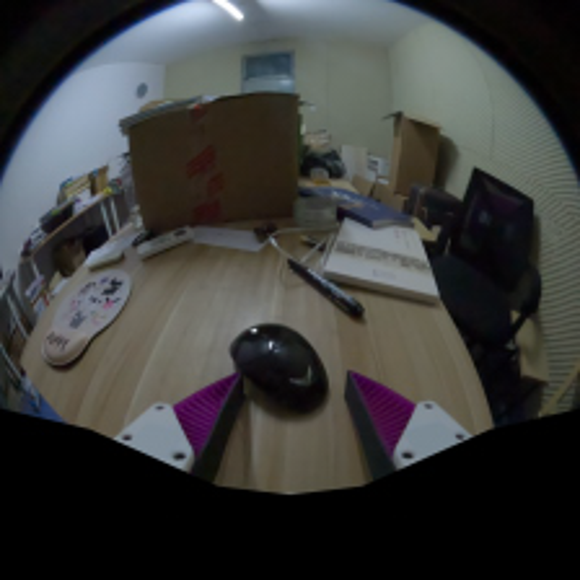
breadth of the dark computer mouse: 5.8 cm
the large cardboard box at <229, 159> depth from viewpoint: 42.7 cm
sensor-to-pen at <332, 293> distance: 28.8 cm
